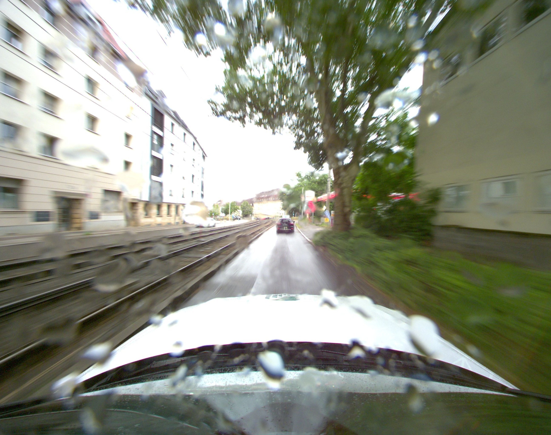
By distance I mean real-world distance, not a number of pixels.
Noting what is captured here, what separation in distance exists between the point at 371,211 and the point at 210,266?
40.1 ft

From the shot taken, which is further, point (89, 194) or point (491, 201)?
point (89, 194)

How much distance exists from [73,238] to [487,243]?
21264 mm

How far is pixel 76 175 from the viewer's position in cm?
1642

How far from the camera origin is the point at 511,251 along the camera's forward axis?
5.82m

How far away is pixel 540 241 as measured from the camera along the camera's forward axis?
5.18 m

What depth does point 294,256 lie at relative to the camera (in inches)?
307

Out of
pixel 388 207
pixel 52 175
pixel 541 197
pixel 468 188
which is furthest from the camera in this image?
pixel 52 175

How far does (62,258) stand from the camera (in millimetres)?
6903

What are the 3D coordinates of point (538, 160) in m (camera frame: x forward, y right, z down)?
(6.30, 7.92, -1.69)

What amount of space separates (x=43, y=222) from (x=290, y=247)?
17.3 m

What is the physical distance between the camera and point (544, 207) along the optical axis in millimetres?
6139

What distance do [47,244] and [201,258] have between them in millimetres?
10207

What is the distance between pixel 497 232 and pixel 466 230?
3.46 ft

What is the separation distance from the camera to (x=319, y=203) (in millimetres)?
60318

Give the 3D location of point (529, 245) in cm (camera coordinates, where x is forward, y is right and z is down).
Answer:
(539, 654, 76)

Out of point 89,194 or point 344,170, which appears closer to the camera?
point 344,170

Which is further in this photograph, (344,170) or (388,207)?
(388,207)

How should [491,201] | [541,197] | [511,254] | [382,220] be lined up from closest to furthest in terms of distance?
[511,254]
[541,197]
[491,201]
[382,220]

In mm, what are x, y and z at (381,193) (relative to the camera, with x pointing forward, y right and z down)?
(12743, 6325, -1415)

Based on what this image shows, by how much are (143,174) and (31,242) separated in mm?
14990

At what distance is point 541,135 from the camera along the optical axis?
628cm

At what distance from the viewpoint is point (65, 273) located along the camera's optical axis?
5438 mm
